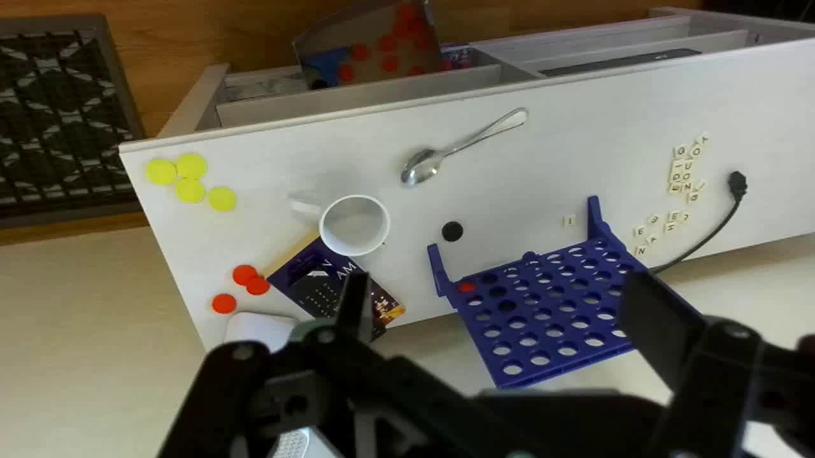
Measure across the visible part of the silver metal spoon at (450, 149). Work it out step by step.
Actual size ≈ 19.0 cm
Edge pixels: (400, 178), (523, 107)
Apparent size = sqrt((523 - 400)^2 + (178 - 107)^2) = 142 px
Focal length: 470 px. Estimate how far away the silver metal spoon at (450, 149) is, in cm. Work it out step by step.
Depth = focal length * actual size / apparent size = 470 * 19.0 / 142 = 62.9 cm
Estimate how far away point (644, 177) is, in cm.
72.4
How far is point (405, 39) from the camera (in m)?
0.903
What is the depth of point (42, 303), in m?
0.966
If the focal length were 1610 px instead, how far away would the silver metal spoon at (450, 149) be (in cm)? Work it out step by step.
Depth = focal length * actual size / apparent size = 1610 * 19.0 / 142 = 215.4 cm
